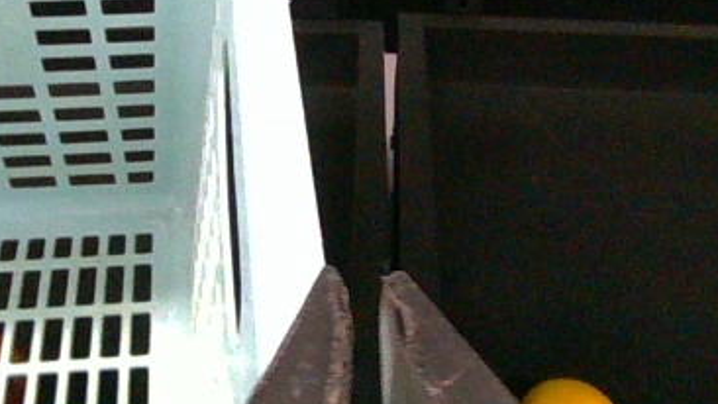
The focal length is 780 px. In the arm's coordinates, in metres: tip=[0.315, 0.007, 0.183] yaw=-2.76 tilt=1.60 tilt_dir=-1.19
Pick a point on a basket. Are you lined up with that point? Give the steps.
Basket: pixel (256, 38)
Going straight down, the gripper lands at: (358, 298)
Error right in the picture ≈ -0.021 m
Error up in the picture ≈ 0.140 m
Picture right, in the arm's axes = (cos(yaw), sin(yaw)) = (cos(-2.76), sin(-2.76)) = (-0.928, -0.372)
Picture up, in the arm's axes = (-sin(yaw), cos(yaw)) = (0.372, -0.928)
Move = error right × picture right + error up × picture up = -0.021 × (-0.928, -0.372) + 0.140 × (0.372, -0.928) = (0.072, -0.122) m
Target = tip + move = (0.315, 0.007) + (0.072, -0.122) = (0.387, -0.115) m
Distance to move = √(0.072² + (-0.122)²) = 0.142 m
Lined up (within 0.02 m)? 0.142 ≥ 0.02, so no
